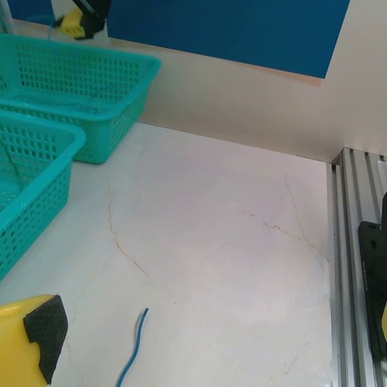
Question: how far ahead of the gripper tips is the side rail at pixel (346, 265) along its axis
Answer: ~270 mm

Question: quick check: the side rail at pixel (346, 265) left or right of the tool tip
Answer: right

